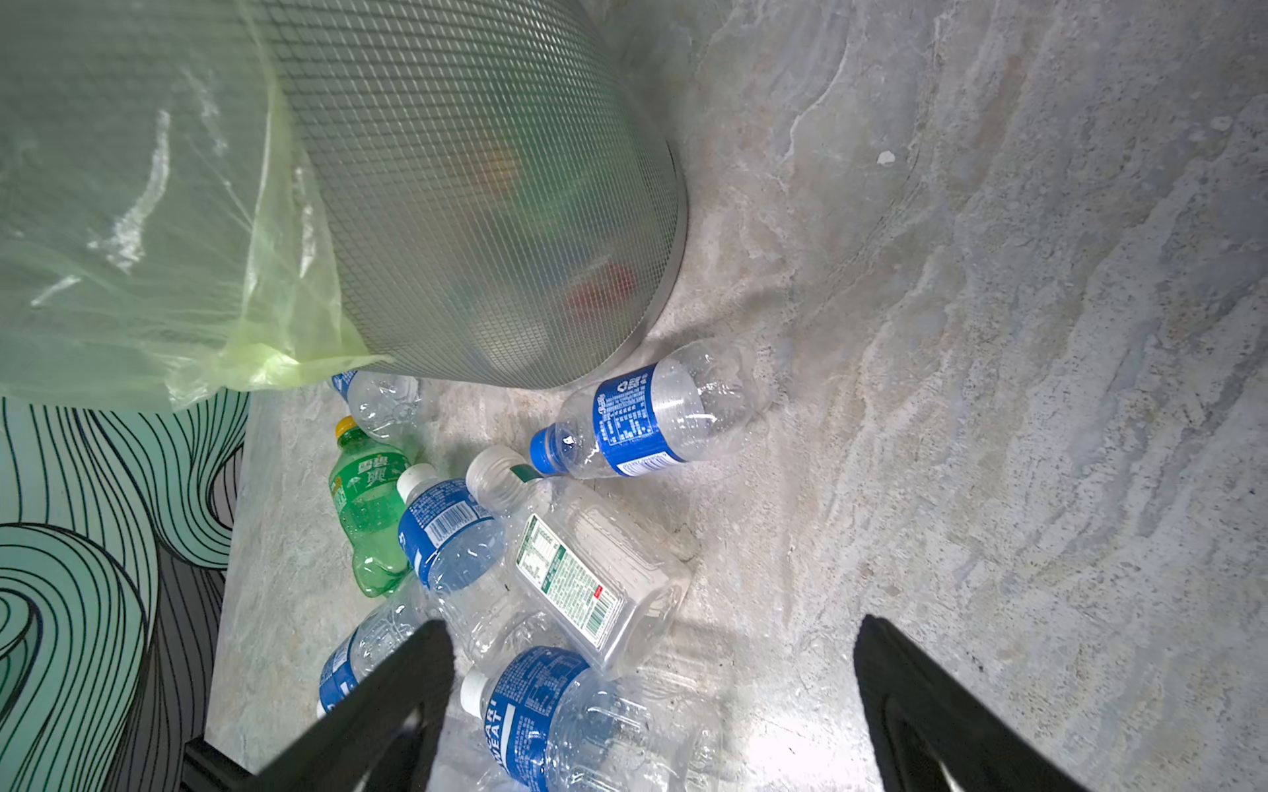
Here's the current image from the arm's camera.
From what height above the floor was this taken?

The lens's height over the floor is 10.1 inches.

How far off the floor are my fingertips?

To bring its tips level with the floor, the hand must descend 6.6 inches.

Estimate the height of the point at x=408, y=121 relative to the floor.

Relative to the floor, the height of the point at x=408, y=121 is 7.4 inches.

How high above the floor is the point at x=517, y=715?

Measured up from the floor, the point at x=517, y=715 is at 2.4 inches.

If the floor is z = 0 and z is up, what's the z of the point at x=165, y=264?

The point at x=165, y=264 is 8.8 inches above the floor.

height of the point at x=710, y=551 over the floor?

Relative to the floor, the height of the point at x=710, y=551 is 0.0 inches.

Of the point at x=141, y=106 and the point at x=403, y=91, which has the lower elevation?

The one that's lower is the point at x=403, y=91.

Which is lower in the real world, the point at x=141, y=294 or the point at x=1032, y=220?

Of the point at x=141, y=294 and the point at x=1032, y=220, the point at x=1032, y=220 is lower.

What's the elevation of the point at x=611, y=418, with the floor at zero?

Relative to the floor, the height of the point at x=611, y=418 is 2.2 inches.

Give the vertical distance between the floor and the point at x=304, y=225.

Measured up from the floor, the point at x=304, y=225 is at 8.0 inches.

